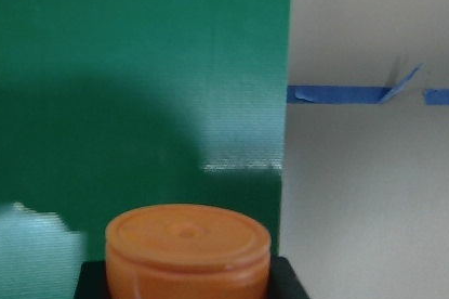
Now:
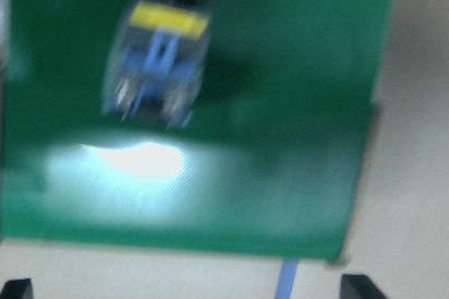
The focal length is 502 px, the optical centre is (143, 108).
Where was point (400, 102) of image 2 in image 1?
[312, 232]
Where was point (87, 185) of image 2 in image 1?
out of view
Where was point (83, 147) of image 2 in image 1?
out of view
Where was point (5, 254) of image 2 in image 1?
out of view
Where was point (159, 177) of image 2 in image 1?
out of view
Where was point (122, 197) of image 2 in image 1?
out of view
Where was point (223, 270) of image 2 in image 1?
out of view
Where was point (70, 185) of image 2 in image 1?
out of view
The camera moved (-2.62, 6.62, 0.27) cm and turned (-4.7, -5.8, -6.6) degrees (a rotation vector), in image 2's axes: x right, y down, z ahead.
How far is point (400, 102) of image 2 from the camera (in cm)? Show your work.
Same point in image 1: (312, 232)
Lens distortion: small
Without the rotation = (312, 232) rotated by (4.7, 5.8, 6.6) degrees = (353, 215)
Parallax in y = 215 - 102 = 113 px
Pixels from centre = 215 - 108 = 107 px
Depth = (focal length * move down - pixels from centre * move ahead) / parallax = (502 * 6.62 - 107 * 0.27) / 113 = (3323.24 - 28.89) / 113 = 3294.35 / 113 = 29.2 cm
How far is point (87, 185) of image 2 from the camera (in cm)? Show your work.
Same point in image 1: out of view, so can't triangulate
Depth ≈ 20.6 cm
